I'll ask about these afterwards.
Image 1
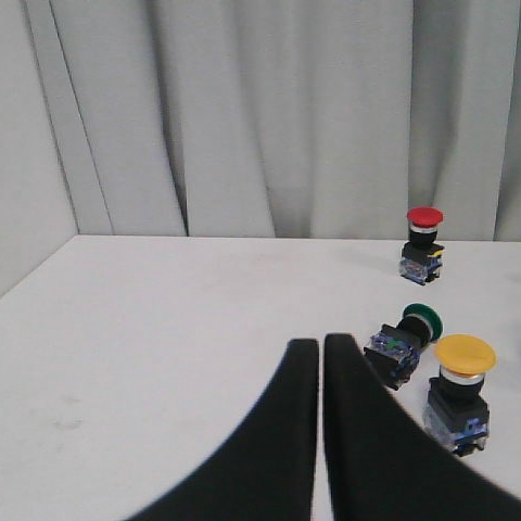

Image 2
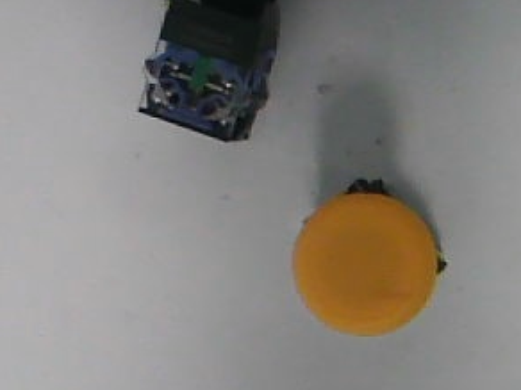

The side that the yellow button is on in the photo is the right.
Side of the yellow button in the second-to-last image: right.
